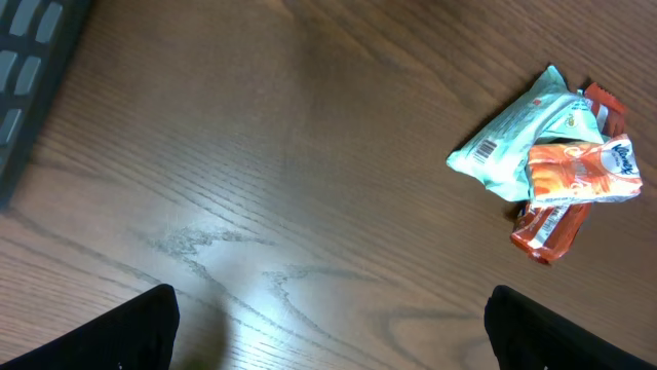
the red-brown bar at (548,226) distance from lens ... 11.7 inches.
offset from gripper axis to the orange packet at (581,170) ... Right 7.9 inches, then down 1.3 inches.
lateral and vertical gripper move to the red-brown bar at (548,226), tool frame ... Right 7.7 inches, then down 3.6 inches.
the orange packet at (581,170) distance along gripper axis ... 6.8 inches.
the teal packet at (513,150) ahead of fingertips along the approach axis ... 7.3 inches.
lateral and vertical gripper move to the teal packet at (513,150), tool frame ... Right 5.9 inches, then down 0.8 inches.
